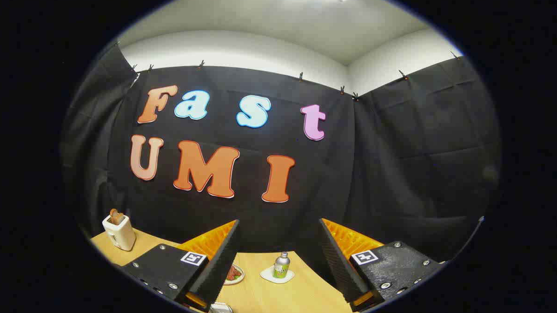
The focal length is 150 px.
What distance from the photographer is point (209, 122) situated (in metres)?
0.76

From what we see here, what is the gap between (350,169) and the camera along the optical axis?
0.99 m

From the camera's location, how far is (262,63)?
1.13m

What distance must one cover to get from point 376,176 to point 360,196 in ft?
0.64

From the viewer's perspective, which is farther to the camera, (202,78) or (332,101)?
(332,101)

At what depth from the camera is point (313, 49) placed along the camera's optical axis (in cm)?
136.8

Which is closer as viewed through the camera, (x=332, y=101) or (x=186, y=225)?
(x=186, y=225)

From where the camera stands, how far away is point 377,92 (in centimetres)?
83.6

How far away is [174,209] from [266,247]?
606 mm

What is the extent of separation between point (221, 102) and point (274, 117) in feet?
1.09

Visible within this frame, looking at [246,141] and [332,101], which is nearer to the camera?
[246,141]

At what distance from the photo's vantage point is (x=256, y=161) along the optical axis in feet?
2.67

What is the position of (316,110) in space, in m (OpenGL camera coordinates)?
(0.255, 0.357, -0.969)

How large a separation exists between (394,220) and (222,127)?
1.14 meters

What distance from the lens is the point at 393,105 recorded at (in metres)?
0.72

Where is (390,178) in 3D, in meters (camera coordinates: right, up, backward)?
(0.653, -0.142, -0.706)

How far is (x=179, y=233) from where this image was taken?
64.7cm
